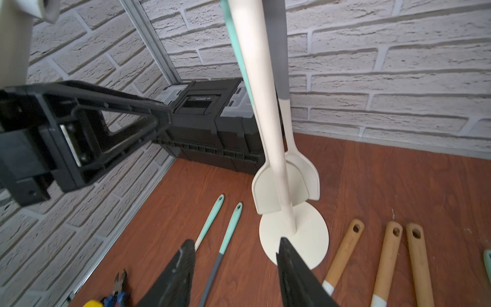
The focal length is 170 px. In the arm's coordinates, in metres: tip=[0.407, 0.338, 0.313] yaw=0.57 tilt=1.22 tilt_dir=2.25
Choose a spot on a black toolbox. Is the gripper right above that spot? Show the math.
Black toolbox: pixel (212, 134)
Where the gripper would land: (284, 299)
Offset right in the picture: about -0.108 m
Offset up in the picture: about 0.273 m
Picture right, in the arm's axes = (cos(yaw), sin(yaw)) = (cos(0.57), sin(0.57)) = (0.842, 0.540)
Picture up, in the arm's axes = (-sin(yaw), cos(yaw)) = (-0.540, 0.842)
Move = offset right * picture right + offset up * picture up = -0.108 * (0.842, 0.540) + 0.273 * (-0.540, 0.842) = (-0.238, 0.172) m
Target = tip + move = (0.407, 0.338) + (-0.238, 0.172) = (0.169, 0.510) m
Length of the move = sqrt((-0.238)^2 + 0.172^2) = 0.294 m
Lined up (within 0.02 m)? 0.294 >= 0.02, so no
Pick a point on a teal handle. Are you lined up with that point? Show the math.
Teal handle: pixel (234, 220)
Where the gripper would land: (284, 299)
Offset right in the picture: about -0.095 m
Offset up in the picture: about 0.141 m
Picture right, in the arm's axes = (cos(yaw), sin(yaw)) = (cos(0.57), sin(0.57)) = (0.842, 0.540)
Picture up, in the arm's axes = (-sin(yaw), cos(yaw)) = (-0.540, 0.842)
Move = offset right * picture right + offset up * picture up = -0.095 * (0.842, 0.540) + 0.141 * (-0.540, 0.842) = (-0.156, 0.067) m
Target = tip + move = (0.407, 0.338) + (-0.156, 0.067) = (0.251, 0.405) m
Length of the move = sqrt((-0.156)^2 + 0.067^2) = 0.170 m
Lined up (within 0.02 m)? 0.170 >= 0.02, so no
